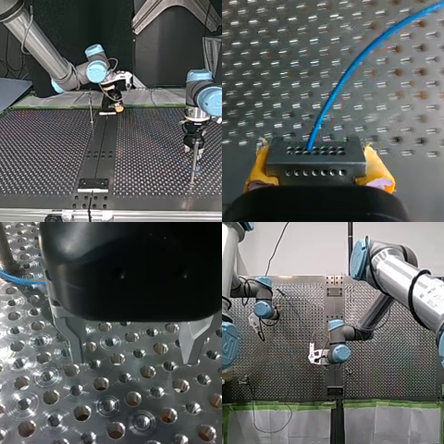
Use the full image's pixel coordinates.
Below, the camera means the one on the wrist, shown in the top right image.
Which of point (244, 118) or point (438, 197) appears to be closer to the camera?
point (438, 197)

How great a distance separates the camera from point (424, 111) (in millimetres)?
245

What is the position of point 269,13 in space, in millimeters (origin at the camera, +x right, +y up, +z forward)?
(-60, 93, 264)

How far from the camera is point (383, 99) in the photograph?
25.1 cm

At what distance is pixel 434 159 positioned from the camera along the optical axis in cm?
24.6

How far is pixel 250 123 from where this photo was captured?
0.904 feet

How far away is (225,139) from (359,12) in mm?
180

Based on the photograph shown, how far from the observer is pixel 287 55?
264 mm

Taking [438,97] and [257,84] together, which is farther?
[257,84]

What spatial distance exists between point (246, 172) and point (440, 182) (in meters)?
0.185

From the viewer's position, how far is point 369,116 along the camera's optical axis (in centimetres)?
25.4

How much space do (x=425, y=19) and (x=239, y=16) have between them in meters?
0.170

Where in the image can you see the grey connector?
(315,156)

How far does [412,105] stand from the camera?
24.7 centimetres

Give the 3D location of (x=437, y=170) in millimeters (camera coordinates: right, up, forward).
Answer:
(89, -51, 246)

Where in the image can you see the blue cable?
(354, 65)

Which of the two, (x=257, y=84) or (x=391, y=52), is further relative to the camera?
(x=257, y=84)

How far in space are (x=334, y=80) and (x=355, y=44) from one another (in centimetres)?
3.7

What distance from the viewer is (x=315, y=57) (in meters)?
0.259
